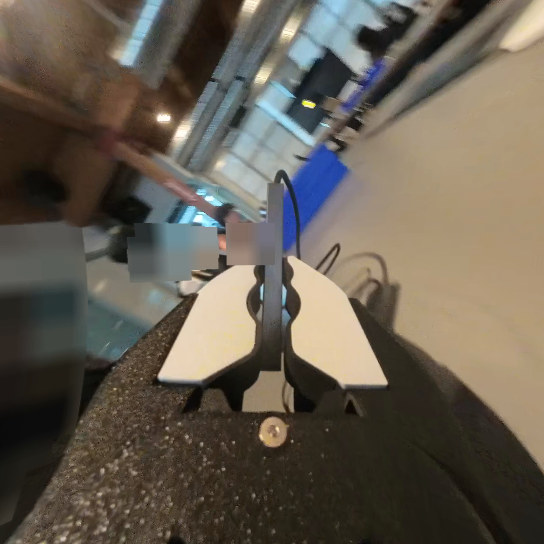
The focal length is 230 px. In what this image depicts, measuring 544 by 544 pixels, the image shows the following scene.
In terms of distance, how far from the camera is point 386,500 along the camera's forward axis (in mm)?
40

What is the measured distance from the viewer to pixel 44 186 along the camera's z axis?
269.8cm

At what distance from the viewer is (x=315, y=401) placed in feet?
0.24

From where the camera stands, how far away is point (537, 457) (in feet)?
0.25

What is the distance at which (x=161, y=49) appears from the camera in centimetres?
224.9

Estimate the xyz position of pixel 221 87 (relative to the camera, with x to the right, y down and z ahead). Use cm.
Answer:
(-94.1, -344.5, 427.2)

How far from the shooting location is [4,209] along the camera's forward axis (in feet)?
8.23

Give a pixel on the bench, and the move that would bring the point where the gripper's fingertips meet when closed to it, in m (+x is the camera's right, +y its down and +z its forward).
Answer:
(441,206), offset (0.145, -0.046, 0.052)

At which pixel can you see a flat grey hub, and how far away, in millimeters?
(273,294), 120 millimeters

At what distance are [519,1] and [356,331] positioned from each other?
0.52 m

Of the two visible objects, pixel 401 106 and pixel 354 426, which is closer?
pixel 354 426

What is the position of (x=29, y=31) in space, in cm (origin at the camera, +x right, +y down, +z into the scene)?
(-211.0, -209.5, 198.5)

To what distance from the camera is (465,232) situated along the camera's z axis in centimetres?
15.7

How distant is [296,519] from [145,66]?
323.1 centimetres

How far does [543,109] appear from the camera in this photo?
0.16 m

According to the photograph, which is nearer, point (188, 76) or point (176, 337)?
point (176, 337)

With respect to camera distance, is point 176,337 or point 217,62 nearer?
point 176,337

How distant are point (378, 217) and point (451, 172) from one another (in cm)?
8.6
